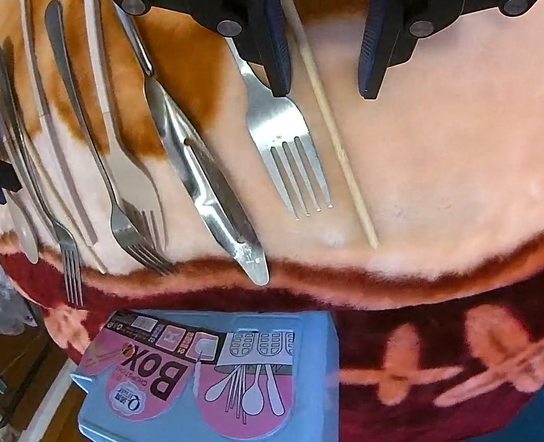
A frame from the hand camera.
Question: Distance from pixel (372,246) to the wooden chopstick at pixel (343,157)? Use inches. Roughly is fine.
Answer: 2 inches

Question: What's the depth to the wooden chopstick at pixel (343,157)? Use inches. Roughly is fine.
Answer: 5 inches

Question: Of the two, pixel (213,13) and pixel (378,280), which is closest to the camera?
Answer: Pixel (213,13)

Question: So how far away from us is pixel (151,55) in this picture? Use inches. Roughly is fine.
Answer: 5 inches

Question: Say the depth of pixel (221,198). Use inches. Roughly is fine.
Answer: 6 inches

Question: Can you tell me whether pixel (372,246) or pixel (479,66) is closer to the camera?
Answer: Pixel (479,66)

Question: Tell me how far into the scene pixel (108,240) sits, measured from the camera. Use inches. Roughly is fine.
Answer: 7 inches

